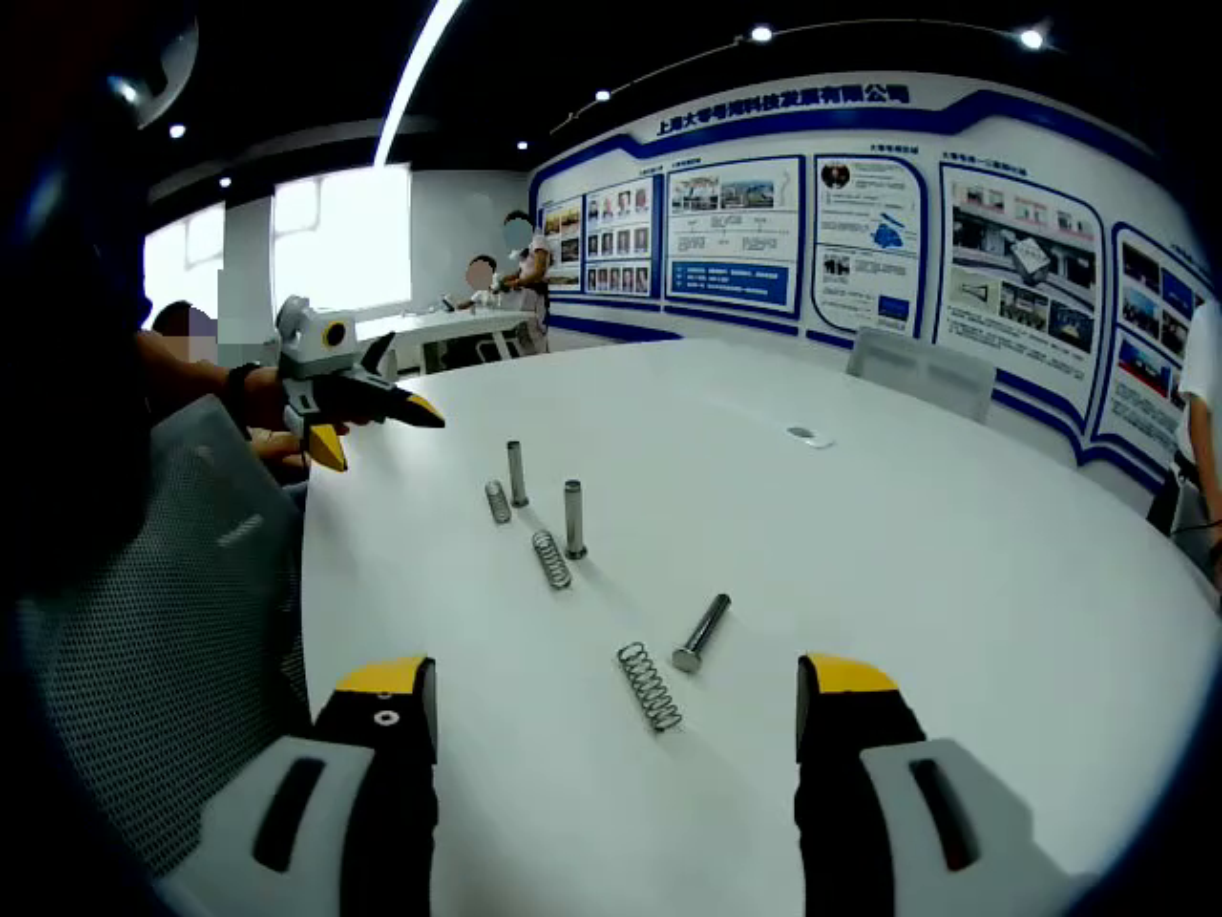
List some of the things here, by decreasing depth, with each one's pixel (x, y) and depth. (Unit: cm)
1. blue white wall poster: [564, 220]; 366.8 cm
2. blue white wall poster: [619, 218]; 304.5 cm
3. blue white wall poster: [734, 228]; 222.2 cm
4. white desk: [415, 331]; 193.6 cm
5. blue white wall poster: [869, 214]; 149.4 cm
6. gray mesh chair: [919, 358]; 79.1 cm
7. metal pin: [520, 499]; 34.5 cm
8. metal spring: [499, 507]; 32.9 cm
9. metal pin: [575, 549]; 28.2 cm
10. metal spring: [547, 551]; 28.0 cm
11. metal pin: [686, 658]; 19.6 cm
12. metal spring: [659, 709]; 17.0 cm

